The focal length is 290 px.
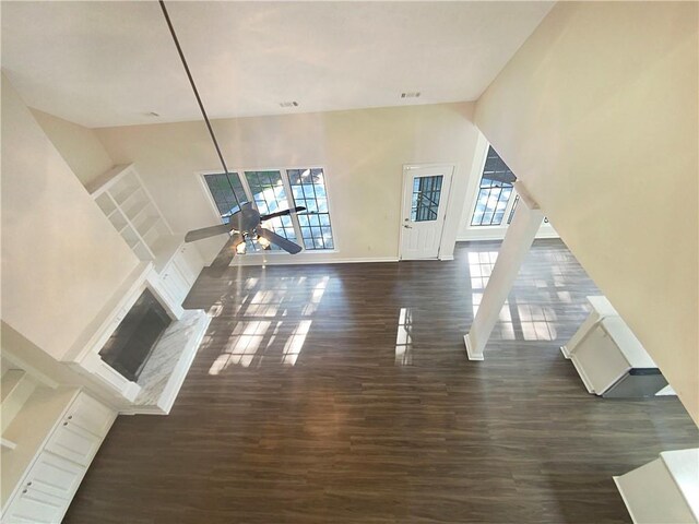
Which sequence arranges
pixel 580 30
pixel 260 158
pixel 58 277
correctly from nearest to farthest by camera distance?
pixel 580 30
pixel 58 277
pixel 260 158

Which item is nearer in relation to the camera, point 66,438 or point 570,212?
point 570,212

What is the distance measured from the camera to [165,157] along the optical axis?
4352mm

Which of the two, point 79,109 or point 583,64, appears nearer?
point 583,64

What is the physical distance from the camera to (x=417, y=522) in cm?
279

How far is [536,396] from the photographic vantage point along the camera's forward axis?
3525 millimetres

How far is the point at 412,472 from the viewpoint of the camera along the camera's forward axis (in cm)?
308

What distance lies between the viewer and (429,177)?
458 centimetres

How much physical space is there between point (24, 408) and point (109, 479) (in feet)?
3.84

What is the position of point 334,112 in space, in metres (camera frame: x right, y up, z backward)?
(-0.19, 1.95, -3.85)

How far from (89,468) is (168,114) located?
4248 millimetres

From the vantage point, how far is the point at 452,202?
15.8ft

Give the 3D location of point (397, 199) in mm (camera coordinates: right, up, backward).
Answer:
(771, 1020, -4770)

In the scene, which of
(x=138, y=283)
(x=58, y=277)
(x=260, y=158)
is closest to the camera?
(x=58, y=277)

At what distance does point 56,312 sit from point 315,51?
334 centimetres

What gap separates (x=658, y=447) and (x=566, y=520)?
1339 millimetres

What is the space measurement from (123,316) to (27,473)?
61.8 inches

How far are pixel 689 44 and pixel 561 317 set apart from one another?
159 inches

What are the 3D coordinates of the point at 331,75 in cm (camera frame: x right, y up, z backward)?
(-17, 174, -274)

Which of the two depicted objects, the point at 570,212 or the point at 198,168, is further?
the point at 198,168

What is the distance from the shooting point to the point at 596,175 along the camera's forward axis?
165 cm

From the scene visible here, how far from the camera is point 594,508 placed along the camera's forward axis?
275cm

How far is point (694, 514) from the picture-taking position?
6.79 feet
